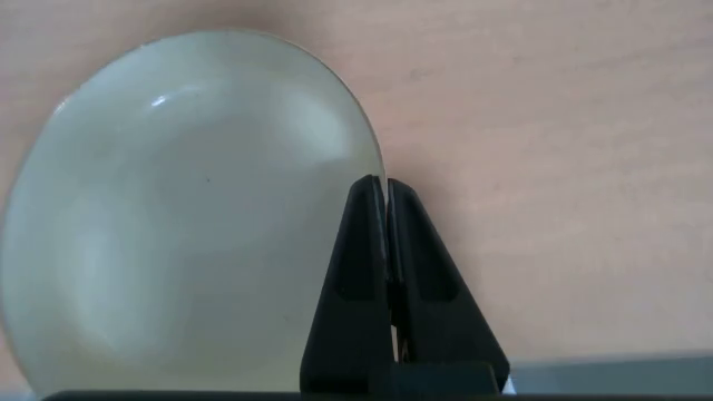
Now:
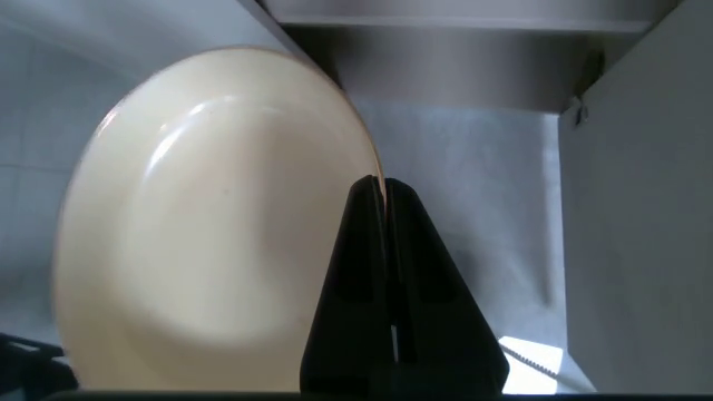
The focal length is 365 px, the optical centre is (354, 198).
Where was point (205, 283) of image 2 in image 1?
out of view
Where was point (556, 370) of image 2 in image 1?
out of view
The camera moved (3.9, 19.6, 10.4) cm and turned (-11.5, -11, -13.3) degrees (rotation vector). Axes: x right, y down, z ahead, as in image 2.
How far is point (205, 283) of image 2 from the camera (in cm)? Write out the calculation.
Match in image 1: out of view, so can't triangulate
Estimated depth ≈ 16.3 cm
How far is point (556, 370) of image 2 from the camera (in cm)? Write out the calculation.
Match in image 1: out of view, so can't triangulate
Estimated depth ≈ 68.7 cm
